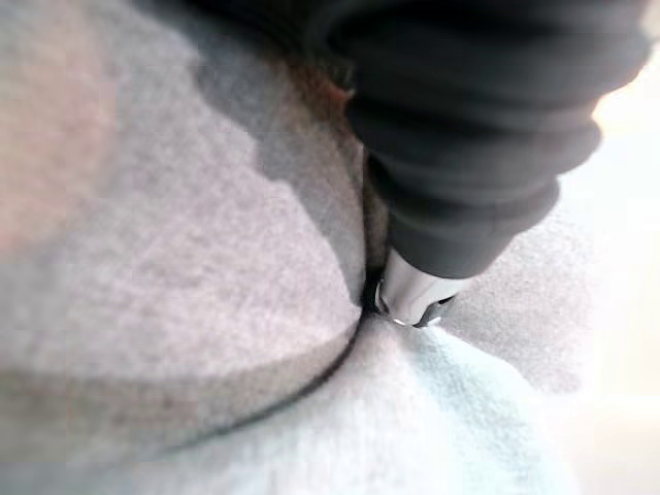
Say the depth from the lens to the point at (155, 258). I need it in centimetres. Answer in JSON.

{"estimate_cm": 6.2}

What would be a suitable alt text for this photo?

A close-up of a dark ribbed device with a shiny metal tip touching soft grey fabric.

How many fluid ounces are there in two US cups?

Two US cups hold 16 US fluid ounces.

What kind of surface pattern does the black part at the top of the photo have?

Rounded ridges, like bellows

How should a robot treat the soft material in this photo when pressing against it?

It should press gently and avoid snagging or tearing the fabric.

